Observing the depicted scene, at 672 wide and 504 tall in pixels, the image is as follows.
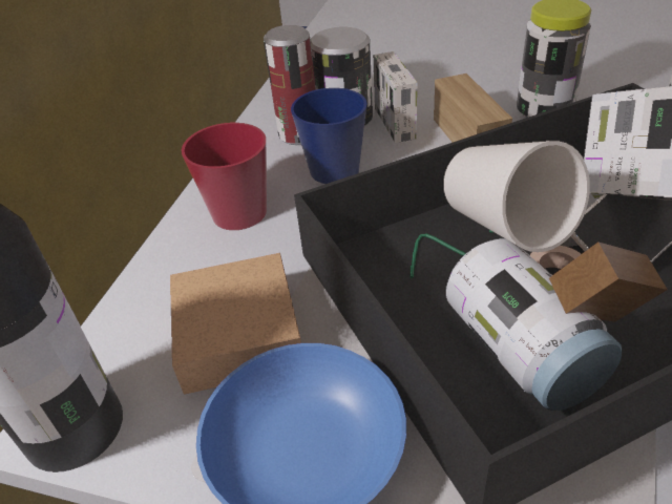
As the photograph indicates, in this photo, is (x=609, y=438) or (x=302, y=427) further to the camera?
(x=302, y=427)

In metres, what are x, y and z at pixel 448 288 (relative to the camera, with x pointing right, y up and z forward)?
(0.092, -0.029, 0.498)

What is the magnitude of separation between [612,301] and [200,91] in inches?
32.97

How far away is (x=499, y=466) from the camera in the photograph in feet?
1.179

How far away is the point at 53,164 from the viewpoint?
2.450 feet

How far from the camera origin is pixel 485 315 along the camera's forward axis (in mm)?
461

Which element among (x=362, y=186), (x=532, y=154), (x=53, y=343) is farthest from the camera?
(x=362, y=186)

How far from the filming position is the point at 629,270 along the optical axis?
1.362ft

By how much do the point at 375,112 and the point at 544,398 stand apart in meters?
0.492

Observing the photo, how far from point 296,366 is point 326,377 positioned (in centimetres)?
2.4

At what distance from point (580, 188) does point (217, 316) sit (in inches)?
12.24

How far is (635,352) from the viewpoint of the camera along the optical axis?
49.0 centimetres

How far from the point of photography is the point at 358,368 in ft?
1.533

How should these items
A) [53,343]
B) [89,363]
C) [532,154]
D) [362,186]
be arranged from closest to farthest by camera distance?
[53,343] < [89,363] < [532,154] < [362,186]

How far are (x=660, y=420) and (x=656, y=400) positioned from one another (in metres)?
0.039

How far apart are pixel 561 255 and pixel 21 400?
17.47 inches

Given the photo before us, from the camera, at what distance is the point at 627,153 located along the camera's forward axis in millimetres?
532

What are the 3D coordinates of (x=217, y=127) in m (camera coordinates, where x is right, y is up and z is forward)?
(-0.124, 0.131, 0.644)

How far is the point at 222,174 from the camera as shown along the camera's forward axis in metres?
0.589

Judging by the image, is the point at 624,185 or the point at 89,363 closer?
the point at 89,363

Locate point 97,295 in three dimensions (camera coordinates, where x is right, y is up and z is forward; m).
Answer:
(-0.336, -0.061, 0.863)

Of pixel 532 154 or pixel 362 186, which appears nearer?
pixel 532 154

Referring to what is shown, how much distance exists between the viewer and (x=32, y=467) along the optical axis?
0.457 meters
